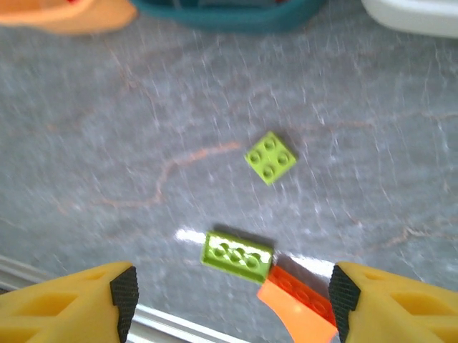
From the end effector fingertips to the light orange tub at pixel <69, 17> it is 25 centimetres.
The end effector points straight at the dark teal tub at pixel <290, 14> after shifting 4 centimetres right and 8 centimetres up.
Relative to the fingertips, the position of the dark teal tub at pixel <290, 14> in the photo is higher.
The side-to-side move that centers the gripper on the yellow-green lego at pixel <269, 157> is 3 centimetres right.
